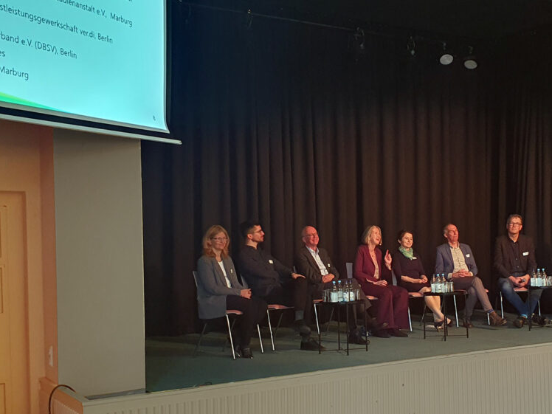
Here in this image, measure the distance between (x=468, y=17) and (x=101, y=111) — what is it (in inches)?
212

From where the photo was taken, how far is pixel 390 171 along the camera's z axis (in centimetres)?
786

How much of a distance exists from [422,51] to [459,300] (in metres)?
2.96

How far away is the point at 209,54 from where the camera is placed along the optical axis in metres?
6.81

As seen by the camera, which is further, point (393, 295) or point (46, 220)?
point (393, 295)

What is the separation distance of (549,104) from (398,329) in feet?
12.4

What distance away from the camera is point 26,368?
434 cm

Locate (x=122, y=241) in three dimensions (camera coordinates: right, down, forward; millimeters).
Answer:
(-892, 203, 4172)

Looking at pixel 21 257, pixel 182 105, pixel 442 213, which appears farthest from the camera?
pixel 442 213

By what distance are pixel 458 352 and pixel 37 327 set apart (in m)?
3.01

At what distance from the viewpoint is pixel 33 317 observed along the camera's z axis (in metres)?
4.29

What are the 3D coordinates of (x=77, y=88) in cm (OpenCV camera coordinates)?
(-98, -59, 357)

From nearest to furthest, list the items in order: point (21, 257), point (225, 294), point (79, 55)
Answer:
point (79, 55), point (21, 257), point (225, 294)

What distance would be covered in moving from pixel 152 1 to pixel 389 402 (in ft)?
9.54

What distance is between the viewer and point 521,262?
723cm

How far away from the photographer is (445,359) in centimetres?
486

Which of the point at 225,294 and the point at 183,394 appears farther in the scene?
the point at 225,294

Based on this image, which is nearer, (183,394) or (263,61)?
(183,394)

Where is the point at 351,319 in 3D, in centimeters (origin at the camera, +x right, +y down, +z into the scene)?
(68, 101, 631)

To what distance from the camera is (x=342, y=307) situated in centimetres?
703

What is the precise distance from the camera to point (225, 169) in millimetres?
6850

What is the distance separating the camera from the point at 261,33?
717 cm

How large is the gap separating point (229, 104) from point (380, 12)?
200cm
